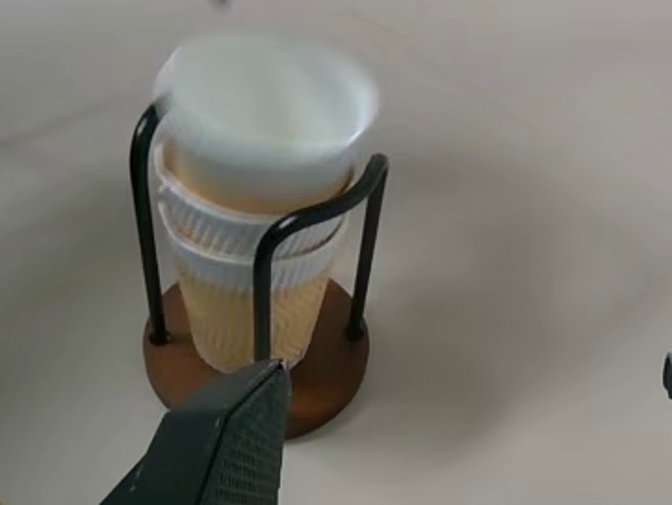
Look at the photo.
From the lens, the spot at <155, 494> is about 6.8 cm away.
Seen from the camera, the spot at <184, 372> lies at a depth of 32.4 cm.
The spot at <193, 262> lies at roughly 27.0 cm from the camera.
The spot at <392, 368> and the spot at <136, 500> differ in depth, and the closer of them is the spot at <136, 500>.
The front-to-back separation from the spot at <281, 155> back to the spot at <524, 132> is 25.3 cm.
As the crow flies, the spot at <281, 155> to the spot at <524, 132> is 29.5 cm.
